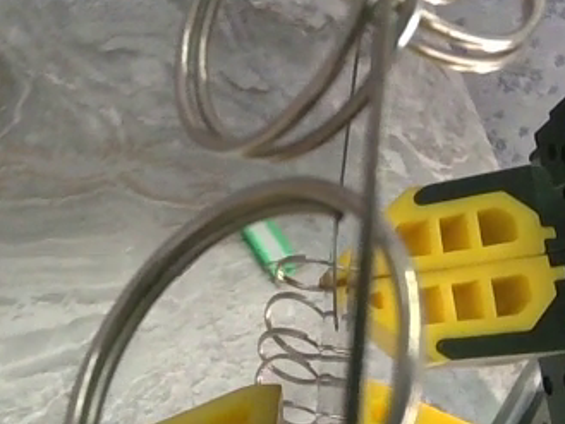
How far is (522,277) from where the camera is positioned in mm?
183

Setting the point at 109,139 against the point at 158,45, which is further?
the point at 158,45

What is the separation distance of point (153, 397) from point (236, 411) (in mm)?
198

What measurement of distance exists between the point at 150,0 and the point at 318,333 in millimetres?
194

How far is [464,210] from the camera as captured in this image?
0.628ft

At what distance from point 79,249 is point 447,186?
14.4 centimetres

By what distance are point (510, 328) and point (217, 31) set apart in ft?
0.834

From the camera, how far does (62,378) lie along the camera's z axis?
0.790 ft

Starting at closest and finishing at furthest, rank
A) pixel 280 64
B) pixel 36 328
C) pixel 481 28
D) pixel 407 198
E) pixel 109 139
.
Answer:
pixel 407 198 < pixel 36 328 < pixel 109 139 < pixel 280 64 < pixel 481 28

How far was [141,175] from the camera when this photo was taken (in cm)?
29.8

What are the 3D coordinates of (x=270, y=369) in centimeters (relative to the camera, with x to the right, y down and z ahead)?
(-0.5, 7.3, 31.9)

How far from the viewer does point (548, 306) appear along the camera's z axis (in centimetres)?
18.0

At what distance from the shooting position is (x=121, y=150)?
0.963 feet

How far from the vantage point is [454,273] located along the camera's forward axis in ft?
0.619

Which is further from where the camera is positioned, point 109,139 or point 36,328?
point 109,139

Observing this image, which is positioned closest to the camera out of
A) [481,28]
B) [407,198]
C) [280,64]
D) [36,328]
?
[407,198]

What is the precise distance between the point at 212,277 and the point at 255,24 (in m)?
0.172

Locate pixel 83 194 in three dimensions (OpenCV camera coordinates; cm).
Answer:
(-8.0, -0.7, 27.1)

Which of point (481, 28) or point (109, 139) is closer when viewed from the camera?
point (109, 139)

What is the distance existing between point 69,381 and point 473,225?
0.150 m

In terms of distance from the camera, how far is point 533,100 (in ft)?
2.418

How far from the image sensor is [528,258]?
18.4cm

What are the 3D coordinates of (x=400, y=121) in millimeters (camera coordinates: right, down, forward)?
(94, -72, 530)
